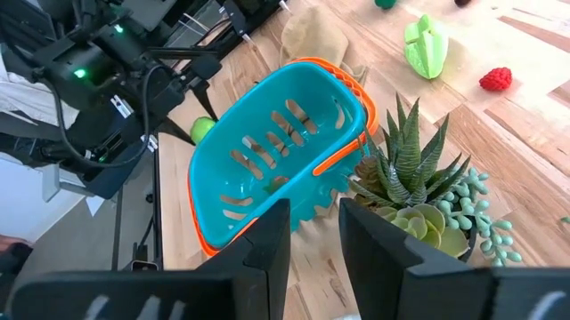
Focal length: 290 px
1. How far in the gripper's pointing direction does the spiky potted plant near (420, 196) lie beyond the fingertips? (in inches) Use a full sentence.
Along the tool axis, the spiky potted plant near (420, 196) sits beyond the tool tip by 3.7 in.
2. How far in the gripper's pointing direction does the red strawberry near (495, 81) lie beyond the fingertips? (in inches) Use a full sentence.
Along the tool axis, the red strawberry near (495, 81) sits beyond the tool tip by 8.1 in.
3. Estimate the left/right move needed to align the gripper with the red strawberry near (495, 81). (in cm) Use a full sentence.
The left-right offset of the red strawberry near (495, 81) with respect to the end effector is 19.8 cm right.
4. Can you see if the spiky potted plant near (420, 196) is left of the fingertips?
nope
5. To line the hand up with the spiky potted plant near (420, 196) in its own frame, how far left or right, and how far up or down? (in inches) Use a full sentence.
To center the spiky potted plant near (420, 196) on the tool axis, the gripper moves 3.4 in right and 1.7 in down.
